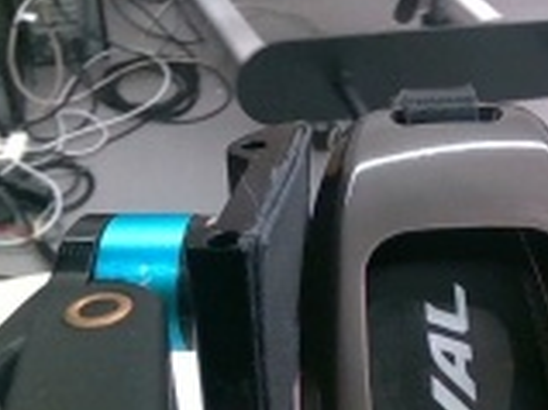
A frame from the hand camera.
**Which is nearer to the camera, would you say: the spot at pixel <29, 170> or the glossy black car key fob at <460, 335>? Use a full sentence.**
Measured from the camera, the closer of the spot at pixel <29, 170> and the glossy black car key fob at <460, 335> is the glossy black car key fob at <460, 335>.

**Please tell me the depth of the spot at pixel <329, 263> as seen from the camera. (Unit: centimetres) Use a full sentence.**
The z-distance from the camera to the spot at pixel <329, 263> is 9.5 cm.

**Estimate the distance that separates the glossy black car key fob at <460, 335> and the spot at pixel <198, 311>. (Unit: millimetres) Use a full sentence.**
The distance from the glossy black car key fob at <460, 335> to the spot at pixel <198, 311> is 32 mm.

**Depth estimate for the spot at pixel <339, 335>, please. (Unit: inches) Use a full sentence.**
The distance between the lens and the spot at pixel <339, 335> is 3.6 in.

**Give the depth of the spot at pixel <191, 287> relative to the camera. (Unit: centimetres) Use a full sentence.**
Relative to the camera, the spot at pixel <191, 287> sits at a depth of 8.1 cm.

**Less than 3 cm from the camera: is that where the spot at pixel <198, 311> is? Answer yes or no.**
no

